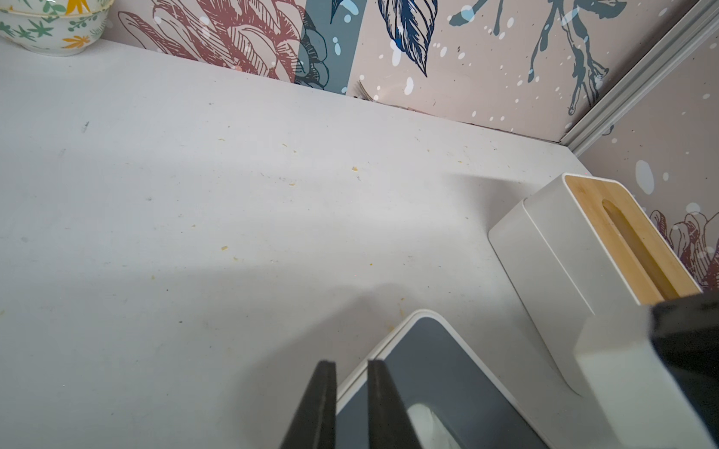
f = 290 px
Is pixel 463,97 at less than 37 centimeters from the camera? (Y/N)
N

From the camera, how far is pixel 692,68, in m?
0.524 meters

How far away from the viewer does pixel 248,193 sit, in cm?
27.6 centimeters

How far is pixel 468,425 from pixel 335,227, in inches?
7.2 inches

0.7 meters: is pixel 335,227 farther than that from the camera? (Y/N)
N

